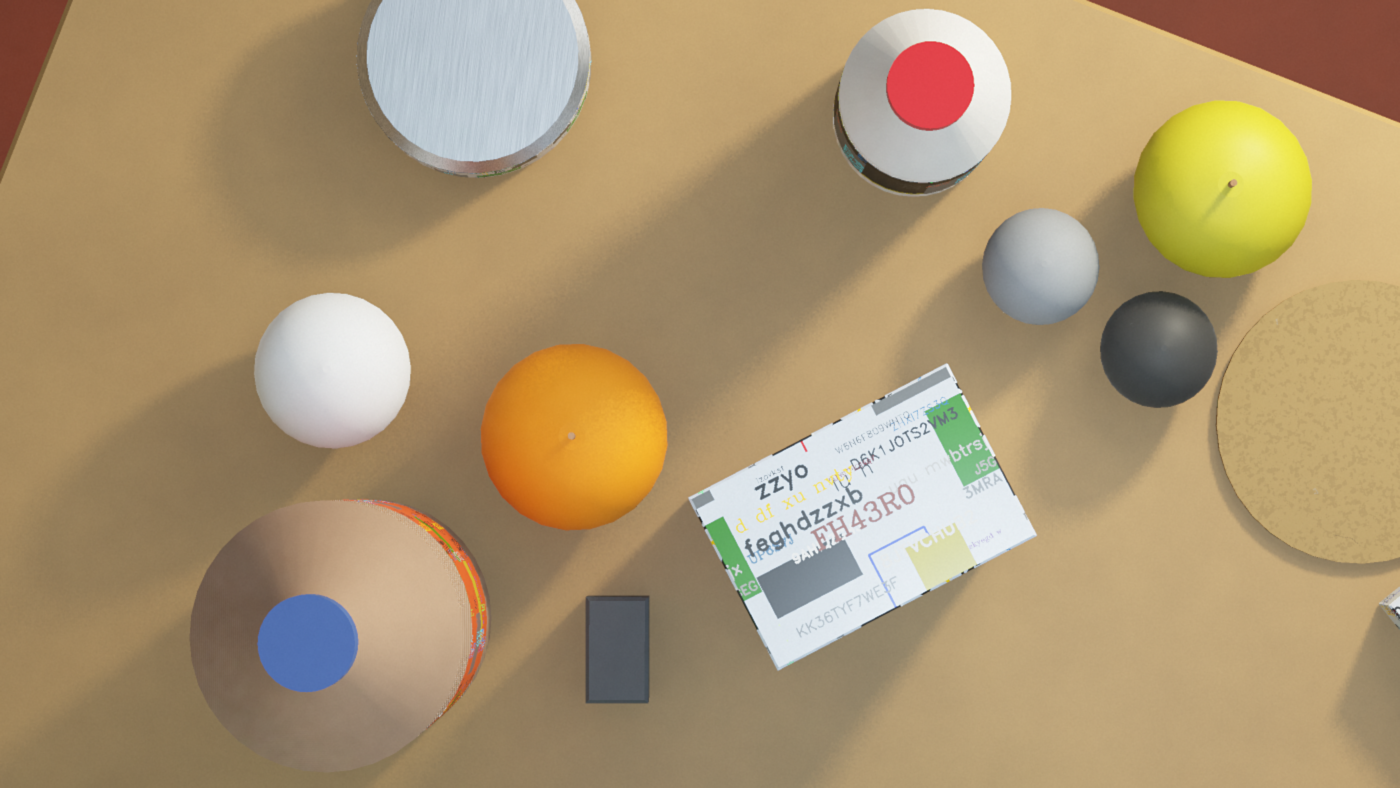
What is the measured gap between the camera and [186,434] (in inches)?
73.60

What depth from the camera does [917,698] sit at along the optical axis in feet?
6.13

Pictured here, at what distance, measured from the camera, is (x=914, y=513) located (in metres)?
1.70

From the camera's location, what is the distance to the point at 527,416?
181.1cm

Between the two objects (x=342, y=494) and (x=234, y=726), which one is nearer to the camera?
(x=234, y=726)

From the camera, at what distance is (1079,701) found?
186.7 centimetres

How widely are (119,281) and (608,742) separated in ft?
0.82

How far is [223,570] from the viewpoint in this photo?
1.63m

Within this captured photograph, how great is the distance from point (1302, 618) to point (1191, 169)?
0.18 meters

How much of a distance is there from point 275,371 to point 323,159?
0.10 m

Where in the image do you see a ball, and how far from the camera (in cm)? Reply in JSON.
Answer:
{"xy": [332, 370], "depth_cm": 181.3}

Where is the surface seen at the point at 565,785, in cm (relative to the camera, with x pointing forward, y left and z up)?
(186.7, 5.0, -14.5)

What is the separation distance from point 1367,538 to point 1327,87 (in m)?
0.92

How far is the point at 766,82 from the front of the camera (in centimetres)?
187.2

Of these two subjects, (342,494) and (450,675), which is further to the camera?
(342,494)

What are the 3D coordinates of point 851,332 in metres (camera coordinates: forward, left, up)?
(1.870, -0.056, 0.023)

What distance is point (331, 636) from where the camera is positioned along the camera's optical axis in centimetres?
155.7

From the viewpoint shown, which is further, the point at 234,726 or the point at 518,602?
the point at 518,602
